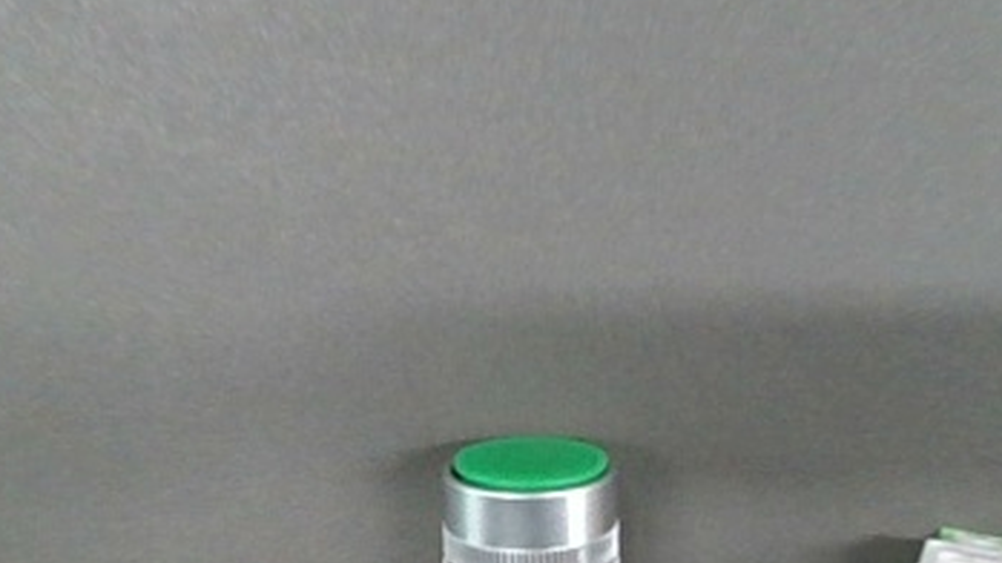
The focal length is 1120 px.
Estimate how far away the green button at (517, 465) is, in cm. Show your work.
True span: about 2.4 cm
Edges: (455, 465), (610, 465)
Apparent span = 610 - 455 = 155 px
Distance from the camera = focal length * true span / apparent span = 1120 * 2.4 / 155 = 17.3 cm
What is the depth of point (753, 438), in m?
0.188
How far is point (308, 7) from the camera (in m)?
0.169
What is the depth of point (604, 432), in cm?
18.8
